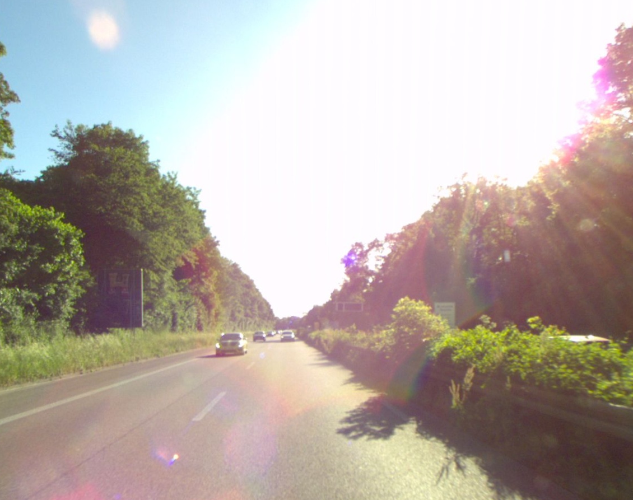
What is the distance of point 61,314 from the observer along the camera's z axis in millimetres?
26747

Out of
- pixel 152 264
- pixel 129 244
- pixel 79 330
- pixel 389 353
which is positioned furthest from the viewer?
pixel 152 264

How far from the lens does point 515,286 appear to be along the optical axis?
44.3 m

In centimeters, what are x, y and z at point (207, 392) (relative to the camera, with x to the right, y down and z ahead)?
(-295, 383, 1302)

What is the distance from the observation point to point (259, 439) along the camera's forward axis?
7.38m

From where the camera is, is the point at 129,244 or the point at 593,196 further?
the point at 129,244

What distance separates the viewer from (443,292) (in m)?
70.2

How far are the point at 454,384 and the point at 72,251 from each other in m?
21.0

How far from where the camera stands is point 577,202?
112 feet

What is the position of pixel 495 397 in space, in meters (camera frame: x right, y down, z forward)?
(2.54, 2.13, 7.24)

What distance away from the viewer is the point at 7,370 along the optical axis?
1445 cm

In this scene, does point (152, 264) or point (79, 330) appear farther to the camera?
point (152, 264)

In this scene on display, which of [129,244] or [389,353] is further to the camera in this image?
[129,244]

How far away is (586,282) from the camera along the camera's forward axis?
3337cm

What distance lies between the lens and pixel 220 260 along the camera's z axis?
244ft

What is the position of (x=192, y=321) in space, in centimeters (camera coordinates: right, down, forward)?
(-1581, 906, 6264)

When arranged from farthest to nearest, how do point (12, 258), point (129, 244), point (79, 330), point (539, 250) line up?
point (539, 250) > point (129, 244) > point (79, 330) > point (12, 258)

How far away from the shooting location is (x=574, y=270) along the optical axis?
33.7m

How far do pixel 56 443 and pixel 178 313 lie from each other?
50.1 m

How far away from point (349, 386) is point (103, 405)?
6.50 metres

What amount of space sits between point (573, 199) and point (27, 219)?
31.2 meters

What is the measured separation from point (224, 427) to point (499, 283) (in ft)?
164

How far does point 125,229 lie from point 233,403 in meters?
27.9
